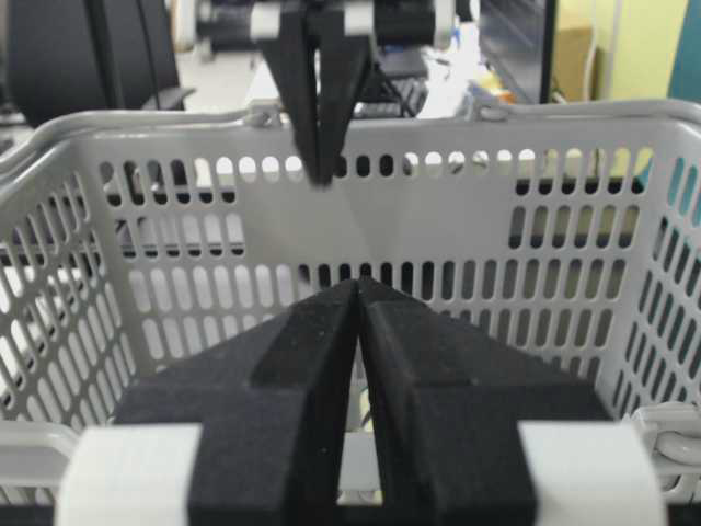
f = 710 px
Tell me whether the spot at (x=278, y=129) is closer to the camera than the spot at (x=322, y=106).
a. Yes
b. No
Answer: b
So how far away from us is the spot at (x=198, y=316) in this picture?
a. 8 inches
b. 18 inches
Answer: b
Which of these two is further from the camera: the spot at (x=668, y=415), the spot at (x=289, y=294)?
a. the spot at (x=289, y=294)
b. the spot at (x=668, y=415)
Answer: a
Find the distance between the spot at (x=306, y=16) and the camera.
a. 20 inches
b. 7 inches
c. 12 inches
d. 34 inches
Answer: c
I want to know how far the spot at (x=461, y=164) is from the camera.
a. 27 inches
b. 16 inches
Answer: b
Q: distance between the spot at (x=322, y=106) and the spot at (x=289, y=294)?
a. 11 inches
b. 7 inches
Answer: b
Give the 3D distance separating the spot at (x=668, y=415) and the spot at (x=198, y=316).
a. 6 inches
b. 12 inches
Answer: b
